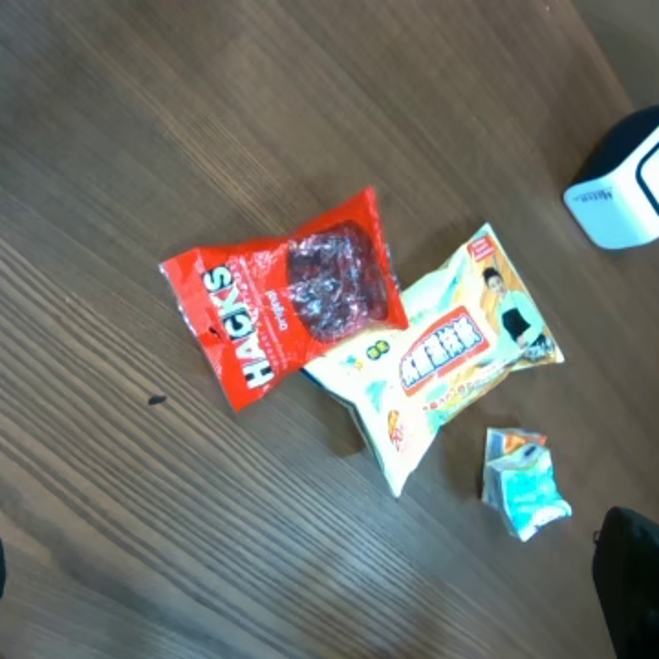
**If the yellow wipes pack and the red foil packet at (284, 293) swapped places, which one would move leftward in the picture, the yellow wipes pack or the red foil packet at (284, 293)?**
the yellow wipes pack

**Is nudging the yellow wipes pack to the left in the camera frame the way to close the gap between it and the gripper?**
yes

